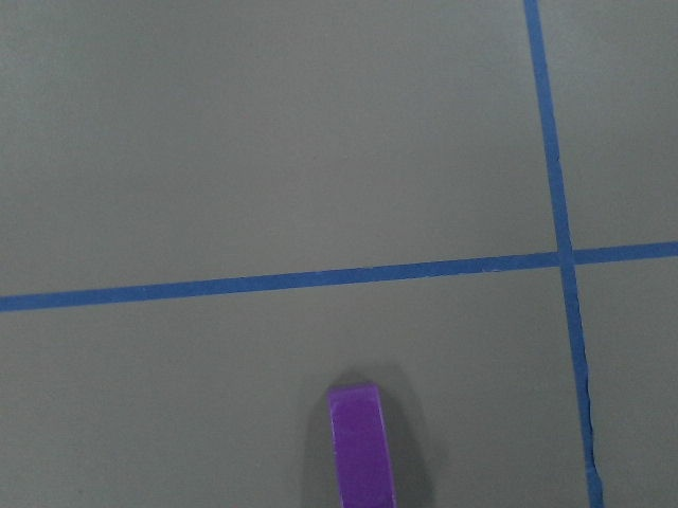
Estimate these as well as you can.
What's the 3D distance the point at 402,429 to the point at 206,369?
a. 66 millimetres b. 129 millimetres
b

the depth at the point at 289,261?
a. 320 millimetres b. 508 millimetres
a

Between the point at 15,456 and the point at 289,261, how far is it?
a. 47 millimetres b. 98 millimetres c. 205 millimetres d. 22 millimetres
c

I'm wondering how far the point at 328,33 is from the point at 608,34.
a. 199 millimetres b. 102 millimetres c. 386 millimetres
a

Is the gap between the camera and the point at 402,429 smaller than 590 millimetres?
a. Yes b. No
a

What's the depth to the point at 206,369?
a. 310 millimetres b. 441 millimetres
a

At what distance from the camera does the point at 15,456 appear?
a. 490 millimetres b. 299 millimetres c. 803 millimetres d. 182 millimetres
b

